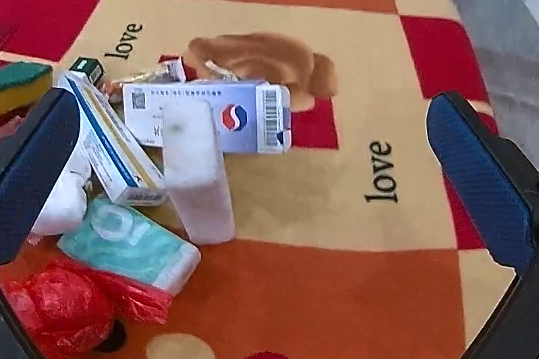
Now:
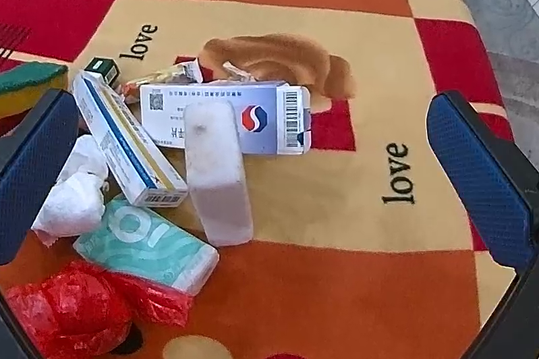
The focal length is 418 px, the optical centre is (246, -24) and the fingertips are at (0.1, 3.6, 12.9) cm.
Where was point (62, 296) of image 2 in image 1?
[45, 293]
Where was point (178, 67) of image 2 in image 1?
[161, 66]
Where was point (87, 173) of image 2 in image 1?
[70, 172]
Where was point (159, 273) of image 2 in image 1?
[140, 271]
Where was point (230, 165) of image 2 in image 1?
[207, 164]
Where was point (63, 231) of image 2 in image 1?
[47, 230]
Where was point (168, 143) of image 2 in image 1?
[150, 142]
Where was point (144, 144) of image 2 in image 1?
[126, 143]
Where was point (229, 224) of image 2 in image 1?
[210, 222]
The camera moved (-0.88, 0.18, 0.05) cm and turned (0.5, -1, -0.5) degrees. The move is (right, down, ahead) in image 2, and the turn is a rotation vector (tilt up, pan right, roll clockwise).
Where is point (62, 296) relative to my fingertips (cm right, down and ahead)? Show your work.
Same point in image 1: (45, 293)
Lens distortion: too large to triangulate
Depth by eye: about 14.1 cm
Right of the camera: about -8.8 cm
Down from the camera: about 15.3 cm
Offset = (right, down, depth) - fingertips = (-8.8, 15.3, 14.1) - (0.1, 3.6, 12.9) = (-8.9, 11.7, 1.2) cm
If I closed now, would that point be between the fingertips? no
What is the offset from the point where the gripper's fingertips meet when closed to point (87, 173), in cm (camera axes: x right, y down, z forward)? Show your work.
Same point in image 1: (70, 172)
Lens distortion: too large to triangulate
Depth by eye: about 21.7 cm
Right of the camera: about -9.5 cm
Down from the camera: about 11.7 cm
Offset = (right, down, depth) - fingertips = (-9.5, 11.7, 21.7) - (0.1, 3.6, 12.9) = (-9.6, 8.1, 8.8) cm
If I closed now, would that point be between the fingertips? no
